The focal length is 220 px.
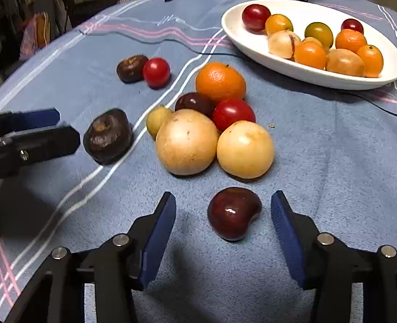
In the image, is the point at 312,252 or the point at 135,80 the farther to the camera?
the point at 135,80

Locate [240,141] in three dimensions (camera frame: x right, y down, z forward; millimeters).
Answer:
(26, -12, 136)

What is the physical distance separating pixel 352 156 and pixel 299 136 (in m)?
0.047

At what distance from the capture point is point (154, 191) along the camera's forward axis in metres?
0.156

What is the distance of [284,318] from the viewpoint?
0.094m

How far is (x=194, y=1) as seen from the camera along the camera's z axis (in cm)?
39.6

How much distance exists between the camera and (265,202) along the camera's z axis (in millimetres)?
139

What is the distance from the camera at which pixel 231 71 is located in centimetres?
17.7

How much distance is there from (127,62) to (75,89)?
0.081m

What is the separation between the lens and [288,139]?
0.165 meters

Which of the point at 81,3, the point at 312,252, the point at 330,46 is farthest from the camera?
the point at 81,3

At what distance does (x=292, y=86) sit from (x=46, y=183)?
253mm

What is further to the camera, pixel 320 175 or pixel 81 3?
pixel 81 3

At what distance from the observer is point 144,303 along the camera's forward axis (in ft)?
0.360

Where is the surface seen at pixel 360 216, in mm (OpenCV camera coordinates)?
(105, 40, 116)

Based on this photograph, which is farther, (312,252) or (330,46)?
(330,46)

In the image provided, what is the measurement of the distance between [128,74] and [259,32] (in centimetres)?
18.6

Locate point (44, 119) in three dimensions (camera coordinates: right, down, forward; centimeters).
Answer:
(-16.0, -3.8, 18.6)

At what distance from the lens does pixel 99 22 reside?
0.392 metres

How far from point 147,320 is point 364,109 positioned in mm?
249

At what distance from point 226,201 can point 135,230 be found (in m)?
0.054

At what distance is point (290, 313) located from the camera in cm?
9.5

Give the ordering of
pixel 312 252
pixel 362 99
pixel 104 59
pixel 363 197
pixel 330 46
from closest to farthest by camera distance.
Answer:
pixel 312 252
pixel 363 197
pixel 362 99
pixel 330 46
pixel 104 59
